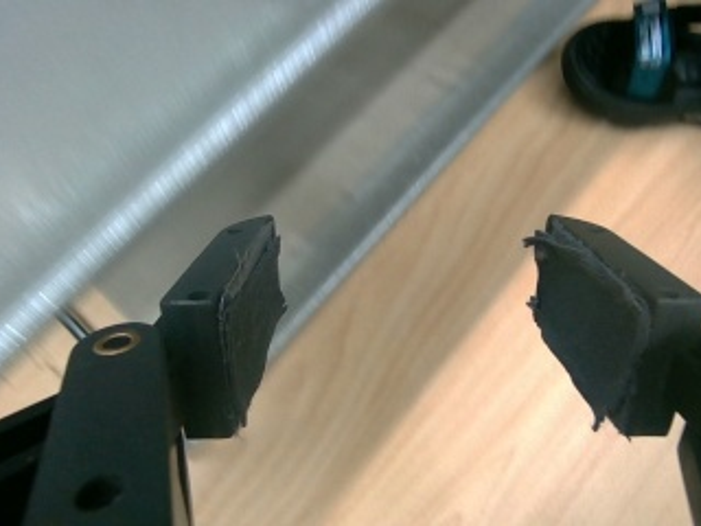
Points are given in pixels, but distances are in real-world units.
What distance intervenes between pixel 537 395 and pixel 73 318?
1.012ft

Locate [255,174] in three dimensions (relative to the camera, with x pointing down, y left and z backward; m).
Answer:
(-0.065, 0.069, -0.351)

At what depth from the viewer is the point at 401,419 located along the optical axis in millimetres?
288

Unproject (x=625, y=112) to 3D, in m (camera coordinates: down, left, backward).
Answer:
(-0.107, -0.195, -0.325)

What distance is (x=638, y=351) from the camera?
2.97 inches

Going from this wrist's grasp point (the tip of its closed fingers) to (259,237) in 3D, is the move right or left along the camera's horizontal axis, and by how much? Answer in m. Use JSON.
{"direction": "left", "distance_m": 0.030}

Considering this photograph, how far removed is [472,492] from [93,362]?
10.09 inches

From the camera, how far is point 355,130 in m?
0.35

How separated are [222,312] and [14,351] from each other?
32.2 centimetres

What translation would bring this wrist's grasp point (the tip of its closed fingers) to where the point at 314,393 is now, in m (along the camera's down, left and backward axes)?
(0.086, 0.033, -0.192)

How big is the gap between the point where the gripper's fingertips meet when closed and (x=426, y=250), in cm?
21.8

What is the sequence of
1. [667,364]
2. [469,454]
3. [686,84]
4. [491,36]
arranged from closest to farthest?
1. [667,364]
2. [469,454]
3. [686,84]
4. [491,36]

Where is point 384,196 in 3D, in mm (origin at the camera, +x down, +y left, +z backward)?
(-47, -24, -336)

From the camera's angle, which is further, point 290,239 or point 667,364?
point 290,239

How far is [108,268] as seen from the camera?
34.0 centimetres

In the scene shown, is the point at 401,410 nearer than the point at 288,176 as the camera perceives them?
Yes

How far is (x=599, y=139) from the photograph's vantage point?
336 millimetres

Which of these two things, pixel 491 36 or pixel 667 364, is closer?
pixel 667 364

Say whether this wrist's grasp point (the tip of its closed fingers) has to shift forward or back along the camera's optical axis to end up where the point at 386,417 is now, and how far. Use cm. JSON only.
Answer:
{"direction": "forward", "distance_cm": 18.2}

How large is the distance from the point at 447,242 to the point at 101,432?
28.2 centimetres

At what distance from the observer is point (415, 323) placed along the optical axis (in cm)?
30.7

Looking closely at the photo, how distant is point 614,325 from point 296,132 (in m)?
0.31

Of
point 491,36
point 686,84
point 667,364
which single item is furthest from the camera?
point 491,36

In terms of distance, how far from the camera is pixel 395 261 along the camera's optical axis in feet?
1.05

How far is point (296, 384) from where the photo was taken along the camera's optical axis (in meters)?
0.30

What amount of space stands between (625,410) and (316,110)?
32.6cm

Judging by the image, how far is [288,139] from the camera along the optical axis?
358 mm
